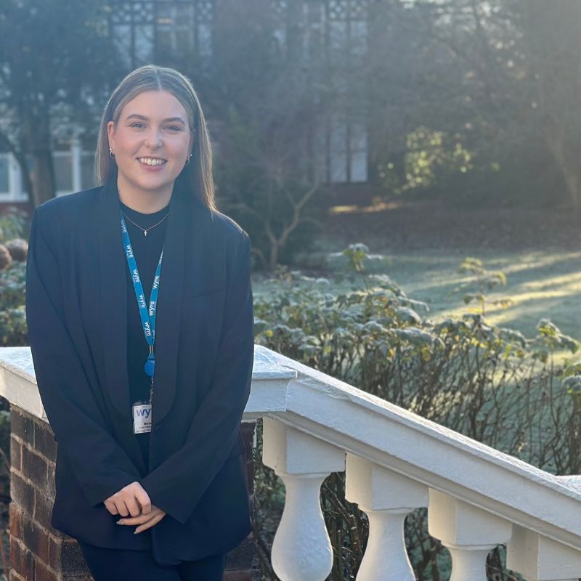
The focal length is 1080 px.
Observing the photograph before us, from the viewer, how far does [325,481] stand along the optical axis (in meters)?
3.49

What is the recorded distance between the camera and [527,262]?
65.0ft

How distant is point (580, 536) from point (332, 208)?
27848 millimetres

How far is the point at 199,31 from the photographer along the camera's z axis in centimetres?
2777

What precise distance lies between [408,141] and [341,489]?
24.8m

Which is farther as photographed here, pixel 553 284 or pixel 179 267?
pixel 553 284

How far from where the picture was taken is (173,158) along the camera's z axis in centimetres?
230

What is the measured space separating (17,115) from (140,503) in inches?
1020

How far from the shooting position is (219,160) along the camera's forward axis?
2330 cm

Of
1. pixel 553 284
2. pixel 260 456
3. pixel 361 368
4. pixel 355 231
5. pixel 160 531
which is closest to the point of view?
pixel 160 531

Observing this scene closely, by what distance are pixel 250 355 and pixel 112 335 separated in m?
0.28

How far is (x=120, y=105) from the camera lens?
90.5 inches

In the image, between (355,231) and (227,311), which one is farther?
(355,231)

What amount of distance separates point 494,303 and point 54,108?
2258 centimetres

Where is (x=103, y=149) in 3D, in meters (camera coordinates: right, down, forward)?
(-0.41, -0.31, 2.39)

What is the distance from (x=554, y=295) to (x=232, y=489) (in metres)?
13.1

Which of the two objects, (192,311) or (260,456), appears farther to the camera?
(260,456)

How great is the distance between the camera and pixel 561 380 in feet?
17.1

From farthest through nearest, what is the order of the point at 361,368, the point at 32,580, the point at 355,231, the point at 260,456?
the point at 355,231
the point at 361,368
the point at 260,456
the point at 32,580

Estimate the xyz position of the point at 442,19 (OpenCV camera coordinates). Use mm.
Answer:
(3445, -6126, 24531)

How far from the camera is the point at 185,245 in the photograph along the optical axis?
88.1 inches

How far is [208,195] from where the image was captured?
7.82 ft

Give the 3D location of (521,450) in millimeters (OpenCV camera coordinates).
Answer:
(1325, 917, 6207)
